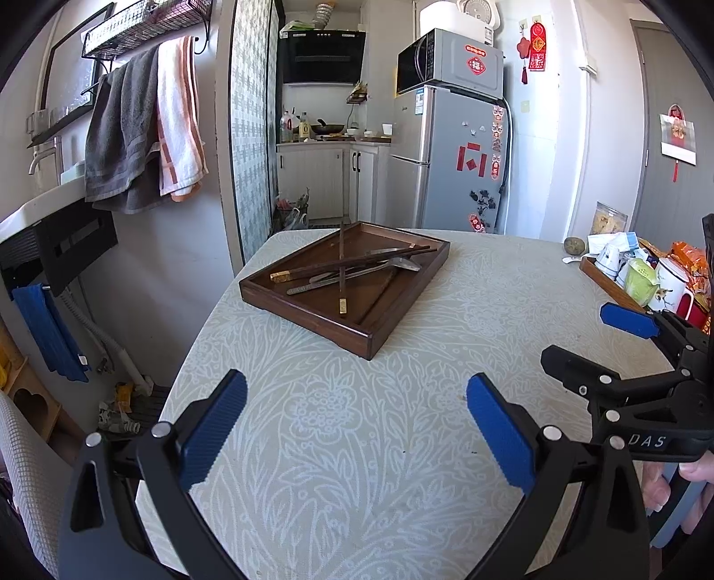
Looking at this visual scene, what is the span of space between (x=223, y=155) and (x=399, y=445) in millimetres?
780

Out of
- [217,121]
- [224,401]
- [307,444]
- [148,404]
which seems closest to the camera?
[224,401]

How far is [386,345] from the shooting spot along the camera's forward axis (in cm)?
26.5

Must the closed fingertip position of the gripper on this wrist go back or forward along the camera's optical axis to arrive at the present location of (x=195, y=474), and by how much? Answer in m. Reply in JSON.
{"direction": "back", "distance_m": 0.072}

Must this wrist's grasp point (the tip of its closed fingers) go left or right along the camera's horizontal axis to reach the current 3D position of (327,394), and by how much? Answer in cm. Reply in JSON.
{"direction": "left", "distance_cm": 2.2}

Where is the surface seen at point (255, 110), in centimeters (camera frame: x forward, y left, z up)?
(111.8, 51.6, 95.6)

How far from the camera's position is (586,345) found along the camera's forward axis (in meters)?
0.252

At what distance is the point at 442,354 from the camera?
0.831ft

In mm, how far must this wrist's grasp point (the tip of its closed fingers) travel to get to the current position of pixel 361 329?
109

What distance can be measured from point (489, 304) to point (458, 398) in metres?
0.165

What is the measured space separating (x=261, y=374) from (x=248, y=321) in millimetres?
82

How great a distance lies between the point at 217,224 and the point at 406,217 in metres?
0.738

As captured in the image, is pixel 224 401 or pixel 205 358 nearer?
pixel 224 401

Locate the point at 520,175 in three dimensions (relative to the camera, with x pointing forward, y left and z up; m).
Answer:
(0.904, -0.681, 0.492)

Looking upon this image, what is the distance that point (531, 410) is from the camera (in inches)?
7.40

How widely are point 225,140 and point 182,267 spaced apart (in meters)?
0.400

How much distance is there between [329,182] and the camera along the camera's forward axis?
208.5 centimetres

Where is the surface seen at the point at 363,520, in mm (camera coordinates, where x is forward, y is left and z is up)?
(125, -5, -137)

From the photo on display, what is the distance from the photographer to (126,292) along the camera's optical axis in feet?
2.322

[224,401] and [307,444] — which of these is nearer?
[224,401]

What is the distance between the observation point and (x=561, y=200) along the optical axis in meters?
0.799

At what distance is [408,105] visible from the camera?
0.887 meters

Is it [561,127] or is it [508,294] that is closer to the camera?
[508,294]

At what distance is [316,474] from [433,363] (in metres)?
0.145

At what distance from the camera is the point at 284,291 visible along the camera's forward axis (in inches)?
12.82

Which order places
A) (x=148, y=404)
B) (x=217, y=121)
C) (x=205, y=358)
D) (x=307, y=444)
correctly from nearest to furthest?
(x=307, y=444) → (x=205, y=358) → (x=217, y=121) → (x=148, y=404)

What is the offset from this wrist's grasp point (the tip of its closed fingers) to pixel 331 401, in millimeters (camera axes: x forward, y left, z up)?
(76, 18, -50)
